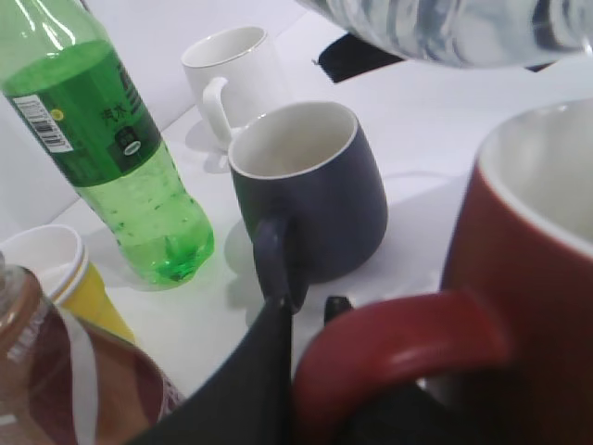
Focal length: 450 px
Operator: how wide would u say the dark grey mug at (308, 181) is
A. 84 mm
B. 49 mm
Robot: A.
